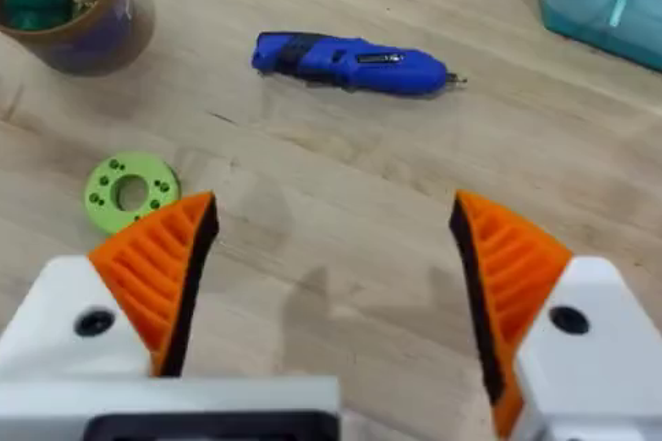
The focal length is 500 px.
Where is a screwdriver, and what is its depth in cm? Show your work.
Location: (348, 63)
Opposite edges: (256, 51), (458, 76)
Size in the image = sqrt((458 - 256)**2 + (76 - 51)**2) = 204 px
True size ~ 22.8 cm
Depth = focal length * true size / size in the image = 500 * 22.8 / 204 = 55.9 cm
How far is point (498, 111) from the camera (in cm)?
56.6
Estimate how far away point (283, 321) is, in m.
0.501
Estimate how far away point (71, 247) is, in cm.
51.2
